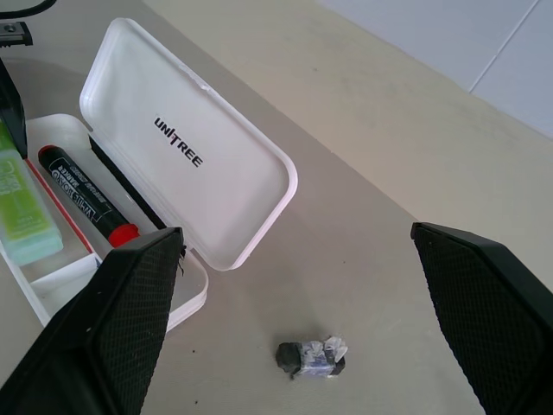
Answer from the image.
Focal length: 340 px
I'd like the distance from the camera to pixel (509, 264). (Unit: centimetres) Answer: about 6.9 cm
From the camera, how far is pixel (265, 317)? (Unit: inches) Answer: about 9.2 in
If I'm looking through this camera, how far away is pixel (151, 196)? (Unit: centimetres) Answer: about 25.6 cm
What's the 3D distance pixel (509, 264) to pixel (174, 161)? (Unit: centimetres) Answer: about 22.6 cm
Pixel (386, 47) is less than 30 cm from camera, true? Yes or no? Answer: no
